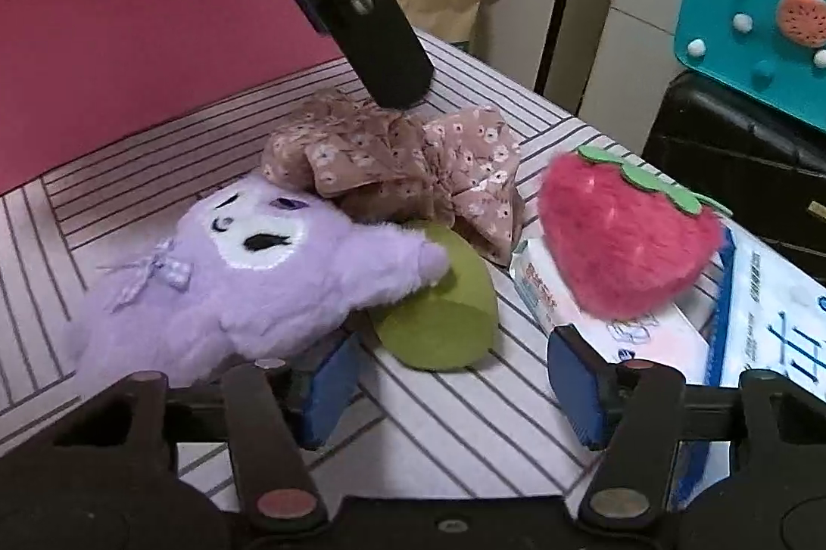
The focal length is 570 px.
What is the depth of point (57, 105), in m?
0.20
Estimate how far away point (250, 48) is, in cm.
26.6
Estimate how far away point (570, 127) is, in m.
0.30
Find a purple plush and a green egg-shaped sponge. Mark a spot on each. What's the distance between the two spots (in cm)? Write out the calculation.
Purple plush: at (260, 271), depth: about 14.0 cm
Green egg-shaped sponge: at (444, 326), depth: about 15.5 cm
Difference across the image: about 5.1 cm
Depth difference = 15.5 - 14.0 = 1.5 cm
Straight-line distance = sqrt(difference across the image^2 + depth difference^2) = sqrt(5.1^2 + 1.5^2) = 5.3 cm
